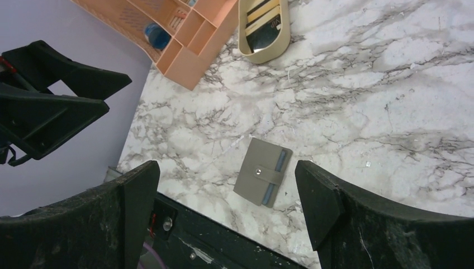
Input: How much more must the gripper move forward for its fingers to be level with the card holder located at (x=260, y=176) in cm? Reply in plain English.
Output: The card holder is 13 centimeters ahead.
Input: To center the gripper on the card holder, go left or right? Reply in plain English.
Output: Easy: right.
